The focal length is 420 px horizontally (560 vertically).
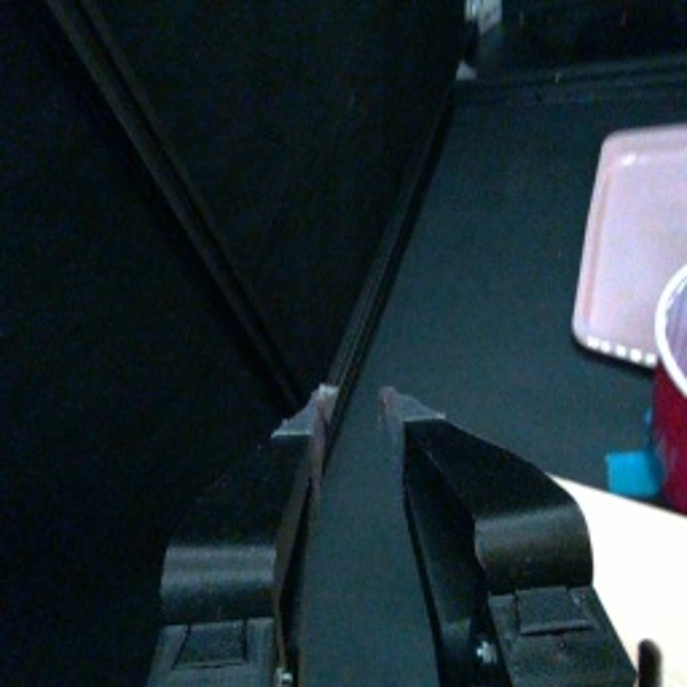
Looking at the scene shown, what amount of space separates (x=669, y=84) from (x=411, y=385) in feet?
1.239

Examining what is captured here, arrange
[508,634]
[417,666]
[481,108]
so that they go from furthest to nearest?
[481,108] > [417,666] > [508,634]

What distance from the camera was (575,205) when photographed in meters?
0.413

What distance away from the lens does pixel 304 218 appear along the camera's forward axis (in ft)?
1.095

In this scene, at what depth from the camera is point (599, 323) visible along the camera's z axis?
348mm

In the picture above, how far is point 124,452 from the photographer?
8.77 inches

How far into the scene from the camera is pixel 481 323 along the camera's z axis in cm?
38.8

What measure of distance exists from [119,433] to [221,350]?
73 millimetres

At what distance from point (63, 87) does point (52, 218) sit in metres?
0.042

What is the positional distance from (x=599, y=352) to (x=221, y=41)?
1.072 feet

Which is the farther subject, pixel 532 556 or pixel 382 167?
pixel 382 167

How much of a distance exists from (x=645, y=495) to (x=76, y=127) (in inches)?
14.58

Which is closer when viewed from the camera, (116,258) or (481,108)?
(116,258)

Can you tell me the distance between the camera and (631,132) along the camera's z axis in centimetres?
41.9

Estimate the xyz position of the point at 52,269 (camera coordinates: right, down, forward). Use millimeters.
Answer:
(-128, -25, 183)

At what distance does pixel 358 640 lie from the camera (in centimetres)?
30.2

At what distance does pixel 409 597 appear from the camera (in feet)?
0.998

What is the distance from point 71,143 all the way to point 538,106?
49.7 cm

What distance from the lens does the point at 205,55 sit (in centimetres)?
23.7

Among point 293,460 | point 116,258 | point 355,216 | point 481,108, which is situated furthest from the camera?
point 481,108

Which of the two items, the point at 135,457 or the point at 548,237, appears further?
the point at 548,237

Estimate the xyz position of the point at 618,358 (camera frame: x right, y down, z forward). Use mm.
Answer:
(219, 8, 331)

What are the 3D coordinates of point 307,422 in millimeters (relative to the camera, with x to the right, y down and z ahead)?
(-10, 17, 121)
